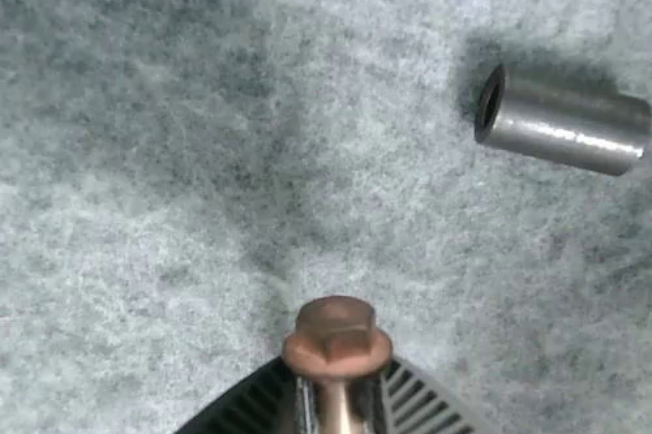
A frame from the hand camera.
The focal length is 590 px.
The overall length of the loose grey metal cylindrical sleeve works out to 4 centimeters.
